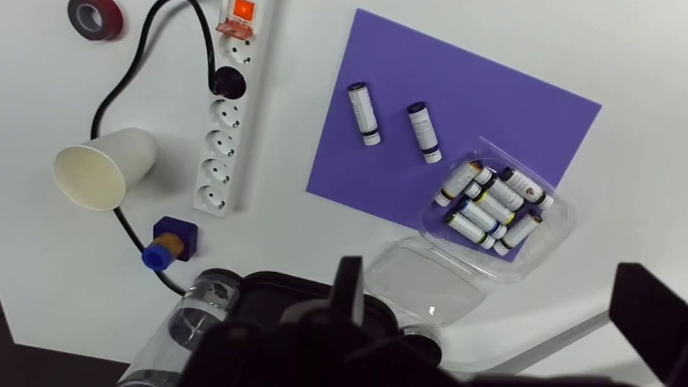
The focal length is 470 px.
Using screen coordinates where y increases downward, is the dy needed to move a cursor from the power strip to the blue-topped toy negative or positive? Answer in JSON. Answer: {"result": "positive"}
Stitching this image onto the left end of a panorama, would the blue-topped toy sit nearer the stitch line than the far edge? Answer in JSON. Answer: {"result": "no"}
Going from the top of the image toward the bottom, which do you get to later: the blue-topped toy or the power strip? Answer in JSON. Answer: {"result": "the blue-topped toy"}
